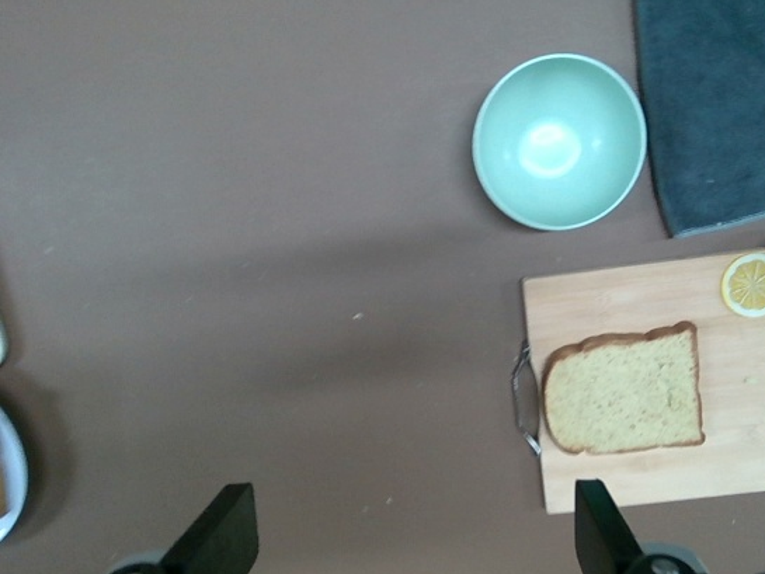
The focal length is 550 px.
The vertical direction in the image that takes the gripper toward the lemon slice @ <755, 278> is up.
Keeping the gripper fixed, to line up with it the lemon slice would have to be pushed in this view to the left.
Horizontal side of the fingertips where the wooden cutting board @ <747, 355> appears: right
